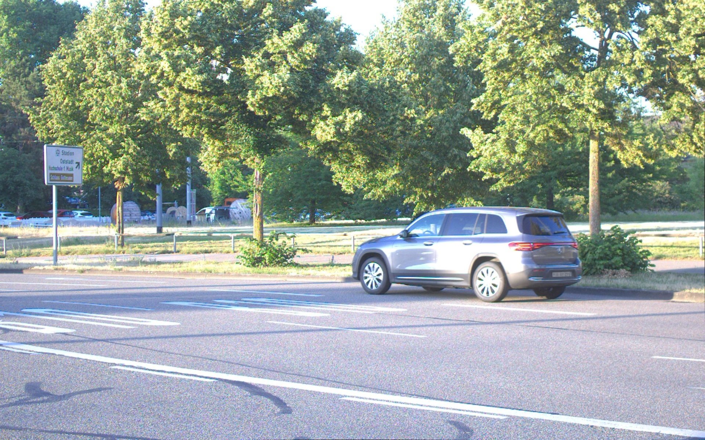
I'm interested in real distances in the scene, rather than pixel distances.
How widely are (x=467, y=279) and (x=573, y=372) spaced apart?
32.1 ft

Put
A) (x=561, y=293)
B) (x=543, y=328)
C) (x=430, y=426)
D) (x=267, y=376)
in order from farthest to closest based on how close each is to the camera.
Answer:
(x=561, y=293) → (x=543, y=328) → (x=267, y=376) → (x=430, y=426)

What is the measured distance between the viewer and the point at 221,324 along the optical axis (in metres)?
17.1

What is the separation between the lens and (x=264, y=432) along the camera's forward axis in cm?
863

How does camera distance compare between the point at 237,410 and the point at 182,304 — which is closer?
the point at 237,410

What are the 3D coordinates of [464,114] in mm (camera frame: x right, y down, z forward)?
(3450, -3040, 38057)

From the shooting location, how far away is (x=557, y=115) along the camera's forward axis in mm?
28115

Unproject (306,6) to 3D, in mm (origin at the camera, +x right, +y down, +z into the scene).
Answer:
(-1173, -5543, 33529)

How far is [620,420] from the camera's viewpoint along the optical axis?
9.38m

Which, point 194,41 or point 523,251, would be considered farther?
point 194,41

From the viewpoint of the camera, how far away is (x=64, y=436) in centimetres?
842

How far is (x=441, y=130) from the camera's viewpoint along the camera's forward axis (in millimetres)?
40383

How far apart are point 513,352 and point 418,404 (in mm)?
4159

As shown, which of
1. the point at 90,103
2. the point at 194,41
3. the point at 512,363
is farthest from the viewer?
the point at 90,103

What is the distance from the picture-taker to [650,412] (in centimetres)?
963

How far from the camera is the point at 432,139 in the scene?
3846cm

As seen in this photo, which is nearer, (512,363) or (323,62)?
(512,363)

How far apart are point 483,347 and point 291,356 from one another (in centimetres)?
243

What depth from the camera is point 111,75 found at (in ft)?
143

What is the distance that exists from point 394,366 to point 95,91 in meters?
35.3

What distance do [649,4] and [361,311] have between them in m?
13.5

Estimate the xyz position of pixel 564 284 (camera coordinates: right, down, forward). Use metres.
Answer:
(3.57, 1.14, 20.94)

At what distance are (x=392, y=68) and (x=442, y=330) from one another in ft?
77.6
